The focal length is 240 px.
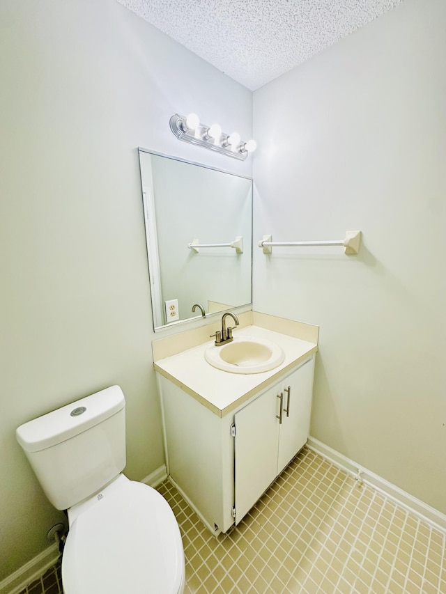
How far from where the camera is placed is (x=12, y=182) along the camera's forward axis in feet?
2.76

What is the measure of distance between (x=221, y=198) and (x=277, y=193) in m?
0.38

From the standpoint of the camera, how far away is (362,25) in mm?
1095

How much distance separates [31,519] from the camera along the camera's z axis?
1030 millimetres

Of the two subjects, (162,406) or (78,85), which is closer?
(78,85)

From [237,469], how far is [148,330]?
0.81 meters

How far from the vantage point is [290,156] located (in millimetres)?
1452

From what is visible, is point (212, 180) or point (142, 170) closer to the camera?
point (142, 170)

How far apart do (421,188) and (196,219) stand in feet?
3.75

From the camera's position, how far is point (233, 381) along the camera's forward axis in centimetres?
113

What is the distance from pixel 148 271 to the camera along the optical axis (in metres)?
1.25

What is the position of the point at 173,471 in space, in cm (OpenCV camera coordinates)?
(-31, 107, 145)

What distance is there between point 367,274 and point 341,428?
0.99 meters

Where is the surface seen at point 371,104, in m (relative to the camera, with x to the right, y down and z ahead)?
(0.71, -0.92, 1.12)

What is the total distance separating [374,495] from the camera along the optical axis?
1.38 m

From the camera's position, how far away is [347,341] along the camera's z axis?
137 centimetres

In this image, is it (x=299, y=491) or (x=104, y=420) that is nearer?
(x=104, y=420)

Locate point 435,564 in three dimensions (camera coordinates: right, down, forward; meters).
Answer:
(0.96, 1.21, 1.07)

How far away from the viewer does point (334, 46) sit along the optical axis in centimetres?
119

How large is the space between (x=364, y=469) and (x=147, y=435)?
1334mm

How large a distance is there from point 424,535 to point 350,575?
0.47m
